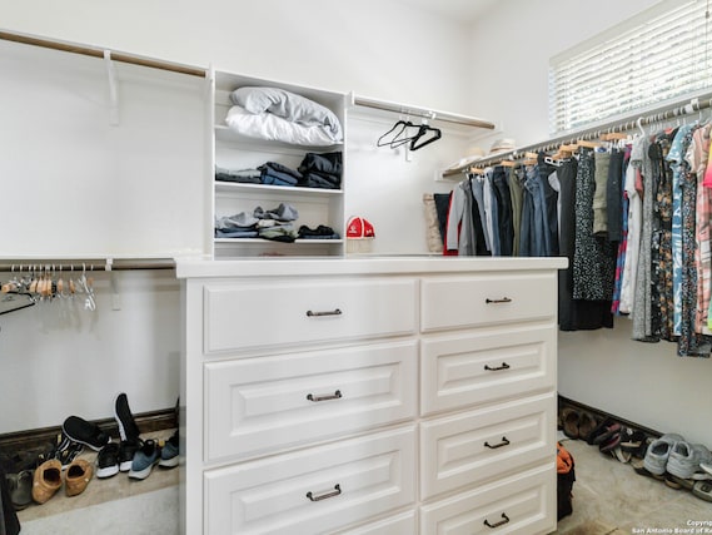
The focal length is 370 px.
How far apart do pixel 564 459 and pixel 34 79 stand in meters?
3.07

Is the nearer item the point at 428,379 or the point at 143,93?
the point at 428,379

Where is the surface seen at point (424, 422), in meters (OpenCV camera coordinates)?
(0.20, 0.47, 1.11)

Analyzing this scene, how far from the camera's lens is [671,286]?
1.61 m

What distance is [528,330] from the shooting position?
4.24 ft

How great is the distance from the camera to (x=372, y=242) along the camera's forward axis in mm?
2647

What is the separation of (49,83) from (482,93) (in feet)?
9.58

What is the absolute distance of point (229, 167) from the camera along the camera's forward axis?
7.40 feet

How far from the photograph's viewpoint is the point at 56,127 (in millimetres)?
1862

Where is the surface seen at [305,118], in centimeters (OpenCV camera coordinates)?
(-30, -87, 213)

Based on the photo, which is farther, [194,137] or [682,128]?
[194,137]

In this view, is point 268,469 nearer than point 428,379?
Yes

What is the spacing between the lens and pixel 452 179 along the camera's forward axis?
3045 mm

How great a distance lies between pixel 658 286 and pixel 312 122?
1900 mm

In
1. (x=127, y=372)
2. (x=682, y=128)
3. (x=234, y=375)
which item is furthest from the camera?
(x=127, y=372)

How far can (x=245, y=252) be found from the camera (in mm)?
2312

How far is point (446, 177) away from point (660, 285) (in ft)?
5.54

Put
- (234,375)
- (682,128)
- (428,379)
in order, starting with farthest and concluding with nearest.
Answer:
(682,128) → (428,379) → (234,375)

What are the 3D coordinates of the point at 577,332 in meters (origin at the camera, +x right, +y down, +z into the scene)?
(1.42, 0.42, 2.44)

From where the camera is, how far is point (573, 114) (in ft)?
8.14

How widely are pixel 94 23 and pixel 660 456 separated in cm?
361

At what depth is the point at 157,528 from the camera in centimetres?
137

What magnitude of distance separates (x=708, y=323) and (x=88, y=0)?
328 centimetres
